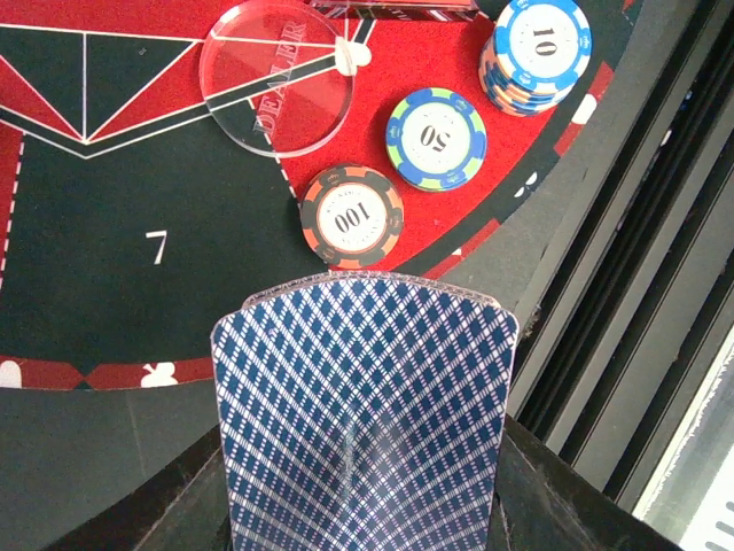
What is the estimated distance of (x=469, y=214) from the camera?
0.196 meters

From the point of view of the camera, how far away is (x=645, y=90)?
204 millimetres

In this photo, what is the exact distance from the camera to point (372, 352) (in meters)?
0.076

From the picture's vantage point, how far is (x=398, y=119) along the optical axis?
0.580ft

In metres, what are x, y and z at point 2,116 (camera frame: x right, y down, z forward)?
(-0.142, -0.063, 0.172)

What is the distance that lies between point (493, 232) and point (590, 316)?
0.063 m

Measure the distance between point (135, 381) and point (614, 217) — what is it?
22.3cm

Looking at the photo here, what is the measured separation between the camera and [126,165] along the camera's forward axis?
0.179 metres

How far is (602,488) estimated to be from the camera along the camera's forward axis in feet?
0.702

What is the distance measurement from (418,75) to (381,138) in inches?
1.23

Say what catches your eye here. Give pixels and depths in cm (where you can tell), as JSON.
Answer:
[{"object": "round mat", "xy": [139, 246], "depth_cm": 18.1}, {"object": "clear dealer disc", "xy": [276, 75]}]

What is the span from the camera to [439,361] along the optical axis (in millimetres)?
77

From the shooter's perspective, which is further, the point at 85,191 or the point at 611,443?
the point at 611,443

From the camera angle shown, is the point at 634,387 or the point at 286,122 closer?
the point at 286,122

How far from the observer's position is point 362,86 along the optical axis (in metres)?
0.187

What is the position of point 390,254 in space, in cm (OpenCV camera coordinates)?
(0.9, -1.0, 19.3)

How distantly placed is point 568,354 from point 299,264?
5.20 inches

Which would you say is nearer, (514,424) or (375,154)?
(514,424)
